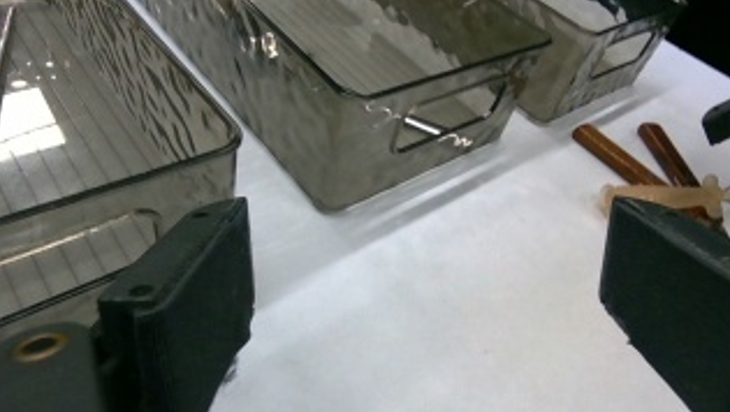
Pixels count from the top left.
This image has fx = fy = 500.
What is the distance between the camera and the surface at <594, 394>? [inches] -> Close to 8.8 inches.
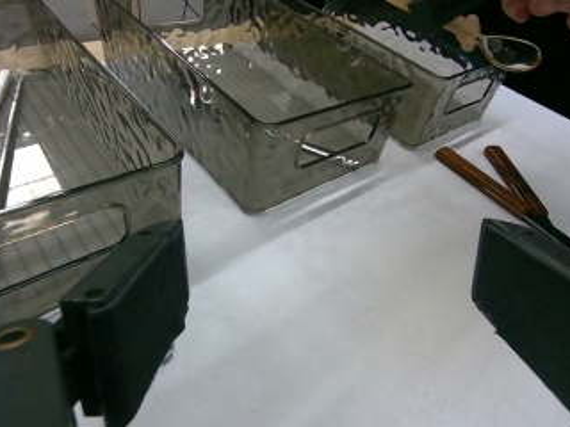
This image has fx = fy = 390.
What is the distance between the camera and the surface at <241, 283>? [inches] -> Close to 9.4 inches.
